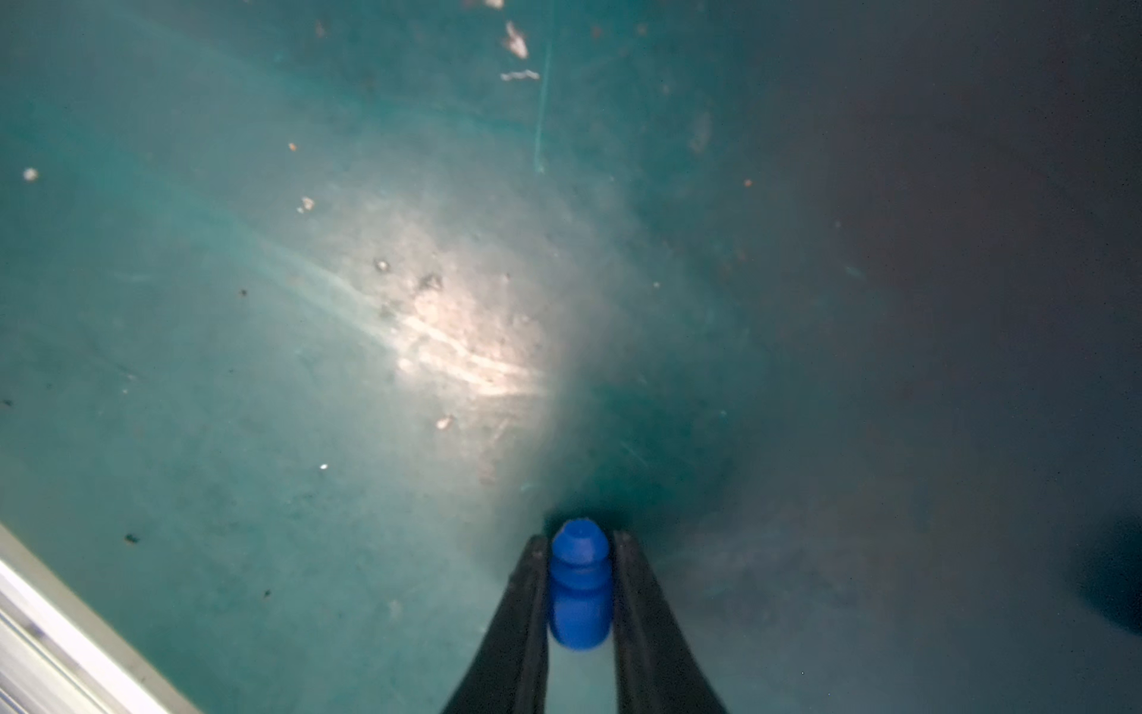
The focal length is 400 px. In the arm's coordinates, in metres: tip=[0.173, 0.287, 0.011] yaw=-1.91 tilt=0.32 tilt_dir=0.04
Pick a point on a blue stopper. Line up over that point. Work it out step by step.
Blue stopper: at (580, 548)
Spot straight below the gripper: (573, 562)
Error right in the image ≈ 0.003 m
Error up in the image ≈ 0.010 m
Image right, in the arm's axes = (cos(yaw), sin(yaw)) = (cos(-1.91), sin(-1.91)) = (-0.333, -0.943)
Image up, in the arm's axes = (-sin(yaw), cos(yaw)) = (0.943, -0.333)
Move = error right · image right + error up · image up = 0.003 · (-0.333, -0.943) + 0.010 · (0.943, -0.333) = (0.008, -0.006) m
New position = tip + move = (0.173, 0.287) + (0.008, -0.006) = (0.181, 0.281) m
Length of the move = √(0.008² + (-0.006)²) = 0.010 m
Lined up to begin with (within 0.02 m)? 0.010 < 0.02, so yes
